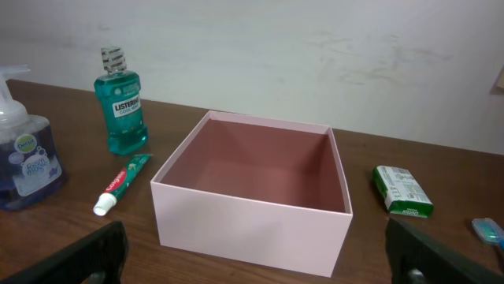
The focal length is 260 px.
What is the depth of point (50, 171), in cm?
34.9
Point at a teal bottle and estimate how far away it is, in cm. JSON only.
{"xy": [119, 106], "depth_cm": 41.4}
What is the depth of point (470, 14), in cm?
45.4
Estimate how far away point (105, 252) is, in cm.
8.2
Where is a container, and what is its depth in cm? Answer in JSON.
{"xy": [251, 227], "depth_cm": 25.9}
